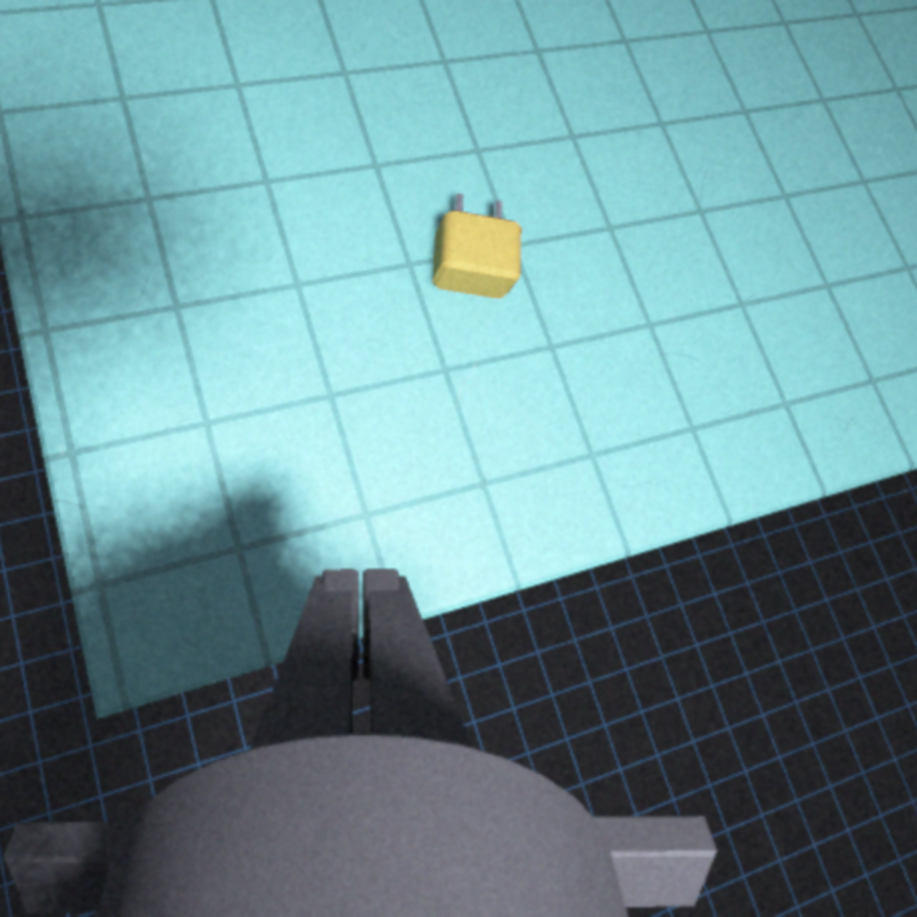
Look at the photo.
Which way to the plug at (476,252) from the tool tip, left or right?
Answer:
Right
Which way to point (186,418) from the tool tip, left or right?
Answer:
Left
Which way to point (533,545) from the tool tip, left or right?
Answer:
Right
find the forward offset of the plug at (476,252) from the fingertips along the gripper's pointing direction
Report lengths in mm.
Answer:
~220 mm
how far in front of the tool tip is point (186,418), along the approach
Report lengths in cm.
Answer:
~16 cm
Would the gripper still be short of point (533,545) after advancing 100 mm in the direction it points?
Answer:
Yep
